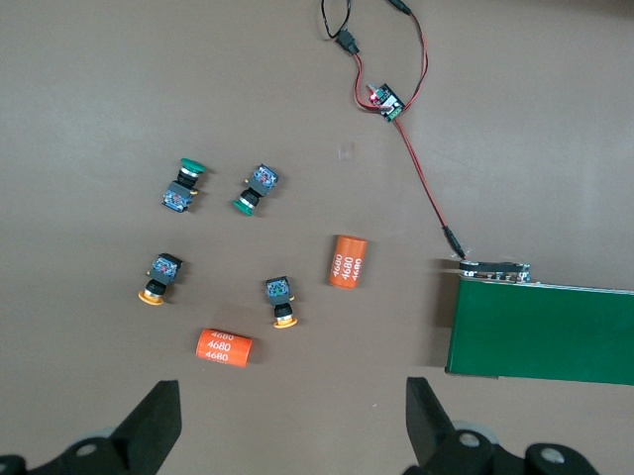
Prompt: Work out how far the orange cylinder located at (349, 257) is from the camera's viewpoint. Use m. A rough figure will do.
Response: I'd estimate 0.59 metres.

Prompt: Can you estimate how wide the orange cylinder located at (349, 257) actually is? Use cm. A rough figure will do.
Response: I'd put it at 5 centimetres.

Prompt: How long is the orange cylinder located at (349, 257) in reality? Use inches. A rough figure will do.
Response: Roughly 3 inches.

